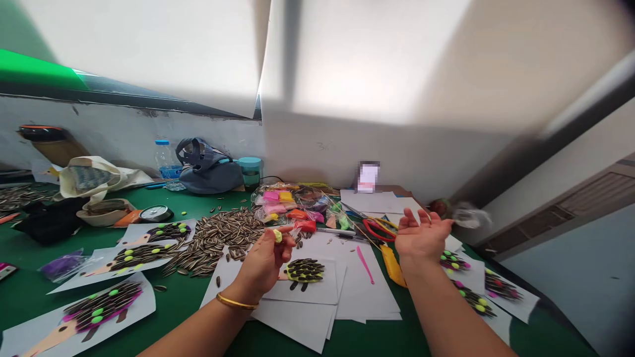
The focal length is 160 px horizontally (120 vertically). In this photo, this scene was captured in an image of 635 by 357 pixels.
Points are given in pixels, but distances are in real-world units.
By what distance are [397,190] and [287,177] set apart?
0.49 metres

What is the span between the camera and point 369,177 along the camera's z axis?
647 mm

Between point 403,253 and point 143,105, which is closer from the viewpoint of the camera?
point 403,253

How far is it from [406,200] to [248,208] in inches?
22.84

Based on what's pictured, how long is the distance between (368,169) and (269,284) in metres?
0.56

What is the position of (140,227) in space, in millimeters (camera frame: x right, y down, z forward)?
(-427, 155, 395)

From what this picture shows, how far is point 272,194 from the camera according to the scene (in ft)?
1.75

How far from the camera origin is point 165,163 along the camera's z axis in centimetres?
53.1

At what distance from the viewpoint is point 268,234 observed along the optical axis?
11.44 inches

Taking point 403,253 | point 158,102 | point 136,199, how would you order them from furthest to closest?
1. point 136,199
2. point 158,102
3. point 403,253

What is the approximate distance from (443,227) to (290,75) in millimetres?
600

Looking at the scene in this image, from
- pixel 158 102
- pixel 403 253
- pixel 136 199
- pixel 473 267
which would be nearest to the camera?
pixel 403 253

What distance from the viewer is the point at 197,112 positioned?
48.6cm

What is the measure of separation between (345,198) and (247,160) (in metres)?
0.40

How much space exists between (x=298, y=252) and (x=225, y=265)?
16.4 centimetres

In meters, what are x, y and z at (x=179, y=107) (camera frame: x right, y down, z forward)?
(-0.395, -0.295, 0.473)

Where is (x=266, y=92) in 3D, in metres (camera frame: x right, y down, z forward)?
(-0.127, -0.338, 0.453)

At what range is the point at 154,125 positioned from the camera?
1.680 feet

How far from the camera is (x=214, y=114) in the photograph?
493 millimetres

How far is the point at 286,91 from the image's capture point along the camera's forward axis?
454 millimetres

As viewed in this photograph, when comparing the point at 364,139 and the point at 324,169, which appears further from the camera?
the point at 324,169

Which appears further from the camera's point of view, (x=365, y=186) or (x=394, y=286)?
(x=365, y=186)

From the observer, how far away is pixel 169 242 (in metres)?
0.38
